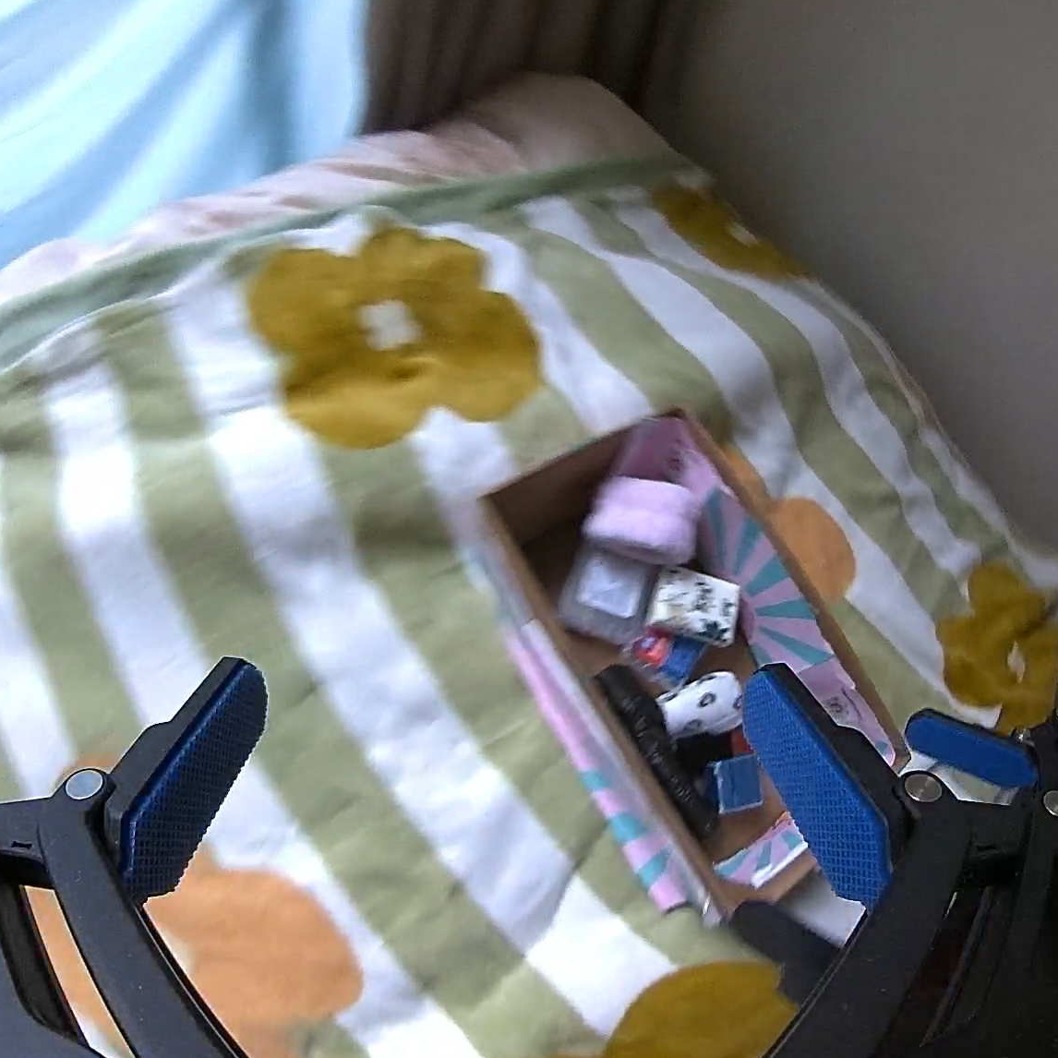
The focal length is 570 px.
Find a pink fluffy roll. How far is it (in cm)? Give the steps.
Position in the image: (645, 531)
Opposite edges: (589, 513), (696, 528)
Size in the image = √((696 - 589)² + (528 - 513)²) = 108 px
Real size ≈ 7.7 cm
Depth = focal length · real size / size in the image = 570 · 7.7 / 108 = 40.6 cm
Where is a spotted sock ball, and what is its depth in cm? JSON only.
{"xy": [703, 708], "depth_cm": 36.8}
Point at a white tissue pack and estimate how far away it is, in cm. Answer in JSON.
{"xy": [696, 607], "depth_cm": 38.9}
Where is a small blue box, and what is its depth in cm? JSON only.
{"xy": [735, 785], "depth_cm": 34.0}
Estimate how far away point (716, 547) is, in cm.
41.9
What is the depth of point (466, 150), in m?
0.655
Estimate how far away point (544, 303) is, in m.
0.513
